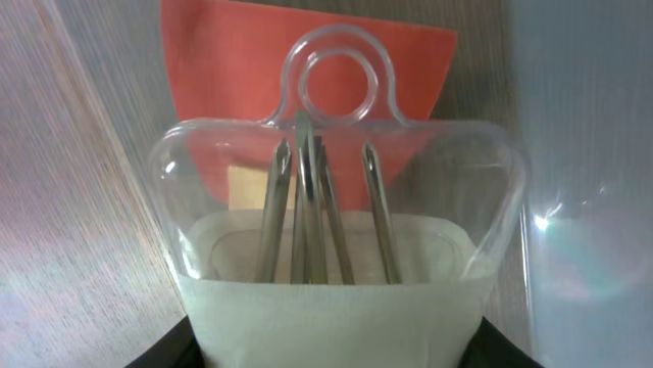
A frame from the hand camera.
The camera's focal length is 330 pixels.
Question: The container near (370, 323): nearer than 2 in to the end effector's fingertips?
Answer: yes

